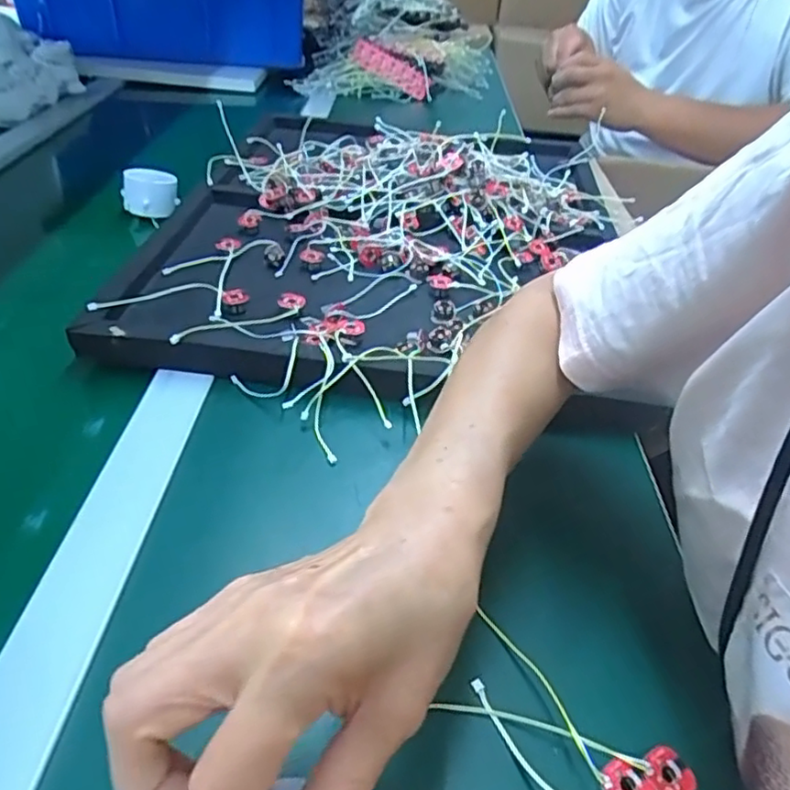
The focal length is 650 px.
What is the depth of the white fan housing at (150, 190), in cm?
66.5
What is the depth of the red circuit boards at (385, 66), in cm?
107.9
